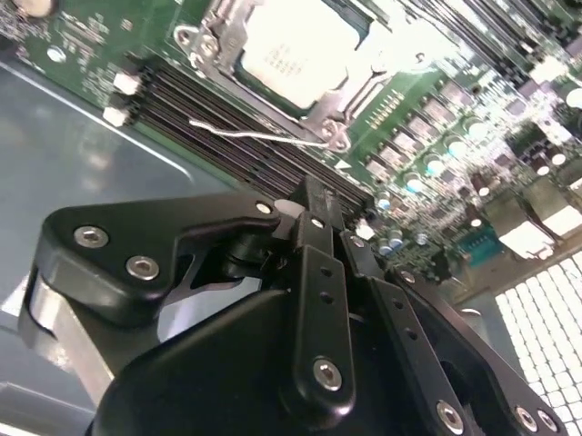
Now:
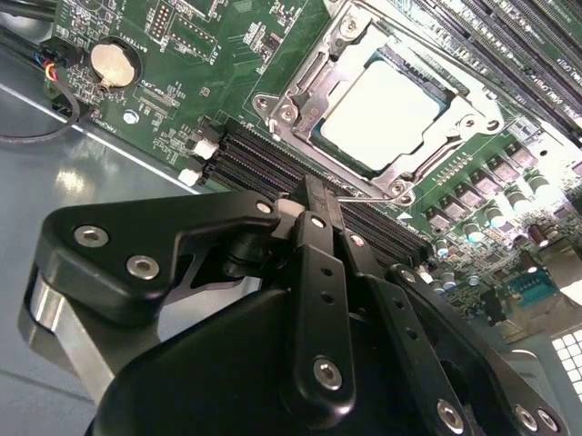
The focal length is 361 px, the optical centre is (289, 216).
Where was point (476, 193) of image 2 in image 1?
[410, 135]
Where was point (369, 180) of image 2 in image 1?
[299, 121]
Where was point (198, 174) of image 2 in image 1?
[124, 114]
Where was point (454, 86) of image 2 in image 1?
[373, 12]
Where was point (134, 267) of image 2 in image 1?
on the gripper
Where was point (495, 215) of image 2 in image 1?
[431, 160]
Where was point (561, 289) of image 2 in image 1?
[500, 238]
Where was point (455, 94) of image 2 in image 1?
[373, 20]
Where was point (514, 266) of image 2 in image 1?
[462, 223]
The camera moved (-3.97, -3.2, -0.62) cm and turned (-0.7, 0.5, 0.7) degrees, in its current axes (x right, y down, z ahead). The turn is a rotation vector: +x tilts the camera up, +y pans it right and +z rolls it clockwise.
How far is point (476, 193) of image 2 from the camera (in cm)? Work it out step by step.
Match in image 1: (410, 135)
Lens distortion: small
Without the rotation = (410, 135) rotated by (0.7, -0.5, -0.7) degrees = (406, 129)
Shift in x = 406 - 476 = -70 px
Pixels from centre = 406 - 289 = 117 px
Depth = (focal length × move right - pixels from centre × move ahead) / shift = (361 × (-3.97) - 117 × (-0.62)) / (-70) = (-1433.17 - (-72.54)) / (-70) = -1360.63 / (-70) = 19.4 cm
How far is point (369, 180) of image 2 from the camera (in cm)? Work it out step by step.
Match in image 1: (299, 121)
Lens distortion: small
Without the rotation = (299, 121) rotated by (0.7, -0.5, -0.7) degrees = (295, 116)
Shift in x = 295 - 369 = -74 px
Pixels from centre = 295 - 289 = 6 px
Depth = (focal length × move right - pixels from centre × move ahead) / shift = (361 × (-3.97) - 6 × (-0.62)) / (-74) = (-1433.17 - (-3.72)) / (-74) = -1429.45 / (-74) = 19.3 cm
